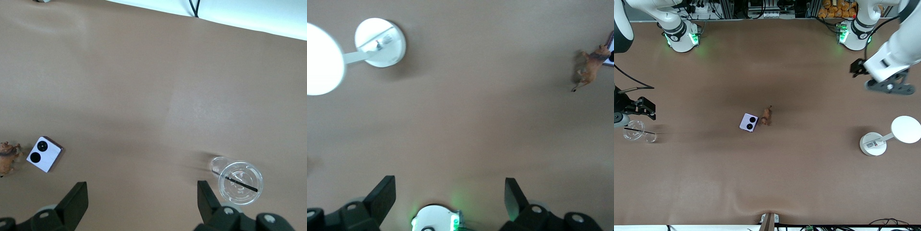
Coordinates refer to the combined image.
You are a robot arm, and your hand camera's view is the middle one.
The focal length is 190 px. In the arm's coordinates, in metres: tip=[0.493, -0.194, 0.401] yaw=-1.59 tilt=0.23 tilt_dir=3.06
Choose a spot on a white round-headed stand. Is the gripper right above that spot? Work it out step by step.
White round-headed stand: at (379, 42)
Where the gripper would land: (460, 96)
Gap right in the picture ≈ -0.203 m
Gap up in the picture ≈ 0.150 m
Picture right, in the arm's axes = (cos(yaw), sin(yaw)) = (cos(-1.59), sin(-1.59)) = (-0.019, -1.000)
Picture up, in the arm's axes = (-sin(yaw), cos(yaw)) = (1.000, -0.019)
Move = gap right * picture right + gap up * picture up = -0.203 * (-0.019, -1.000) + 0.150 * (1.000, -0.019) = (0.154, 0.200) m
New position = tip + move = (0.493, -0.194) + (0.154, 0.200) = (0.647, 0.006) m
Distance to move = sqrt(0.154^2 + 0.200^2) = 0.252 m
Lined up (within 0.02 m)? 0.252 >= 0.02, so no
